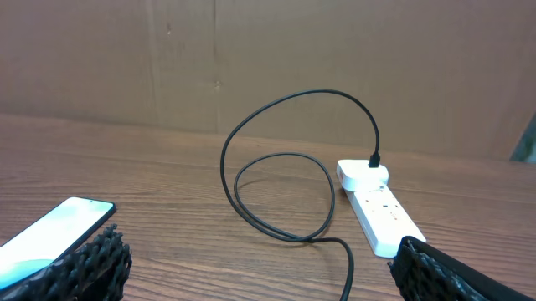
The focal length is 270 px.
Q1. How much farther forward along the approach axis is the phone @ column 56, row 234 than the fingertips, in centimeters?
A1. about 17.8 centimeters

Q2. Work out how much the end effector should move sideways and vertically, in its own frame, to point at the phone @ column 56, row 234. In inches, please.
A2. 9.9 inches left and 6.2 inches down

